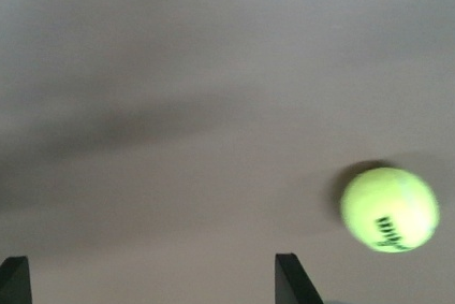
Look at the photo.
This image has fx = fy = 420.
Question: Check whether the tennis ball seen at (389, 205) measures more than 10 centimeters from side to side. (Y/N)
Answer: N

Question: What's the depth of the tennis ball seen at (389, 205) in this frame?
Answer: 31.3 centimeters

